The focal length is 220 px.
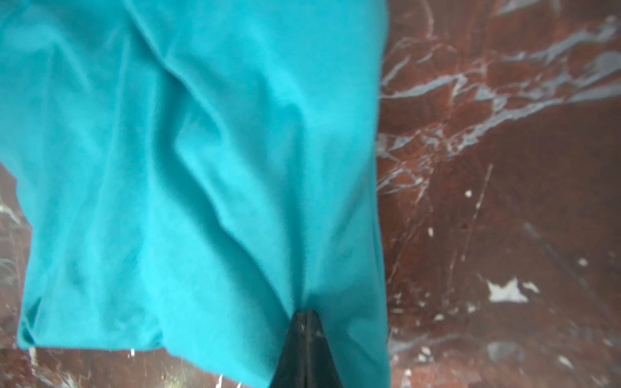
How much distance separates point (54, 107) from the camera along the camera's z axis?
0.091 meters

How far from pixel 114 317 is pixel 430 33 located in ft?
0.576

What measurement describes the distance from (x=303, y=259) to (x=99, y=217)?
89mm

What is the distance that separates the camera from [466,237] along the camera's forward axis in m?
0.084

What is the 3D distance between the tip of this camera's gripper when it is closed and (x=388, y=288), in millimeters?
40

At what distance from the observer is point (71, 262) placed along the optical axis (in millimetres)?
101

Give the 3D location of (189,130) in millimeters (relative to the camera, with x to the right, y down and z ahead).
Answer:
(-43, -23, 83)

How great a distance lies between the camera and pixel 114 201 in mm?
90

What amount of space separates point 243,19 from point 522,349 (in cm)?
15.3

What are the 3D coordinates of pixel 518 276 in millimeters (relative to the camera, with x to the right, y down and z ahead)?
(80, 28, 80)

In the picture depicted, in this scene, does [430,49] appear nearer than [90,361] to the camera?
Yes

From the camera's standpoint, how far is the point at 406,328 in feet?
0.312

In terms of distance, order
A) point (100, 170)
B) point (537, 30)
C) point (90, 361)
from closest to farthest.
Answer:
point (537, 30)
point (100, 170)
point (90, 361)

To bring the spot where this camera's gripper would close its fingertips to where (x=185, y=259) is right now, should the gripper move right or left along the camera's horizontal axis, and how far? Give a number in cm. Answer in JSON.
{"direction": "left", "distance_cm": 4.7}

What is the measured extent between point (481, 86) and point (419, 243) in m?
0.058

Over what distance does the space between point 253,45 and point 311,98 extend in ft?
0.085

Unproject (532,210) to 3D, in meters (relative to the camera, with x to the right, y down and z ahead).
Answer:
(0.081, 0.005, 0.076)

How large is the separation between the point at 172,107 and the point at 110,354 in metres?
0.195

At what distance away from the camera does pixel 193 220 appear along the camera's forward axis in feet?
0.279

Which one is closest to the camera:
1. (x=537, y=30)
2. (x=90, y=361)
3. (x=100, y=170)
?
(x=537, y=30)

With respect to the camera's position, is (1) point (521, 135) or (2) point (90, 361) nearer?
(1) point (521, 135)

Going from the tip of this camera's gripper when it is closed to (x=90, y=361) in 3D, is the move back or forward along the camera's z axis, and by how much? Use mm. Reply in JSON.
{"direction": "forward", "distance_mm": 82}

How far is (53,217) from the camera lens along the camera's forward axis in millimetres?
101

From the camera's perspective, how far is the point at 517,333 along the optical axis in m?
0.083

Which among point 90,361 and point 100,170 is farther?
point 90,361

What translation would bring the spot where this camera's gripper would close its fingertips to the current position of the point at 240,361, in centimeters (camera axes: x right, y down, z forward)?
(-2.7, 1.9, 0.2)

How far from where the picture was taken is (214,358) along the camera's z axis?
3.90 inches
